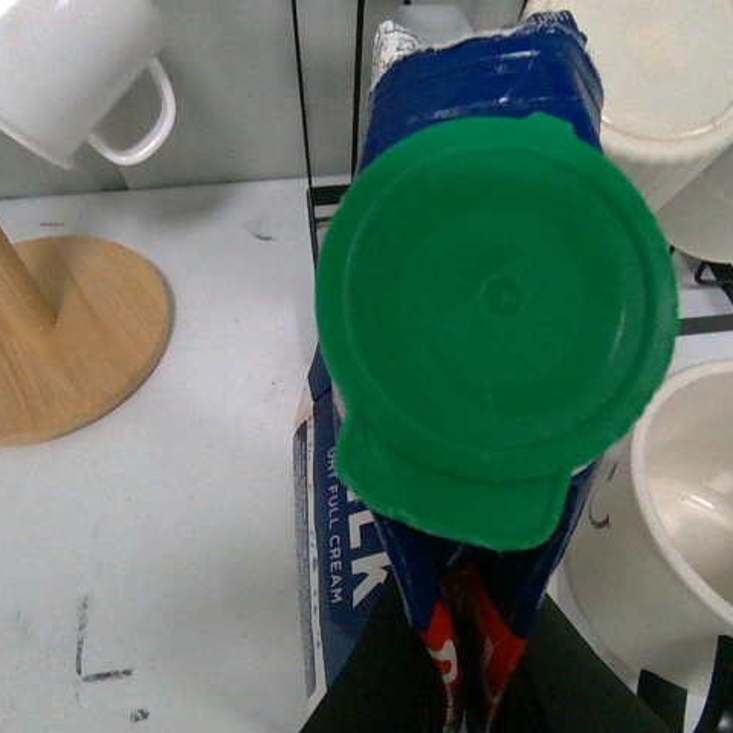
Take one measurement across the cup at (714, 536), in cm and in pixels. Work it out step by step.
Actual span ≈ 8.2 cm
Edge pixels: (714, 362), (714, 639)
Apparent span = 639 − 362 = 277 px
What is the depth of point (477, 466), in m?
0.057
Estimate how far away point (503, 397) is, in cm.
5.7
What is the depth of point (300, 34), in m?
0.286
